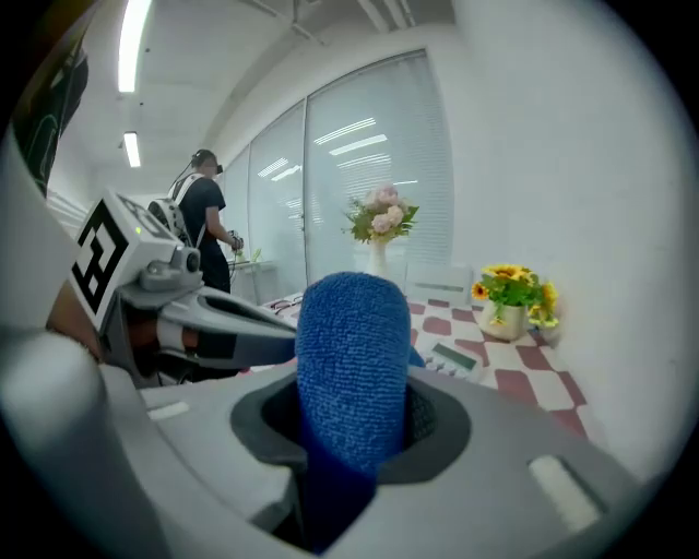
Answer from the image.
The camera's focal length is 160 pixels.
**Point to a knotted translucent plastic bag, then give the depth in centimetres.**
I don't see any knotted translucent plastic bag in this image.

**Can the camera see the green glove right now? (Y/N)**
N.

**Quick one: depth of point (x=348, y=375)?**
6.3 centimetres.

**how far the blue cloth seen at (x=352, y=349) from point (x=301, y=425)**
4.8 centimetres.

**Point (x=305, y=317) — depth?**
7.7 centimetres.

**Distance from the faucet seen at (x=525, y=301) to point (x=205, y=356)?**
I can't see the faucet here.

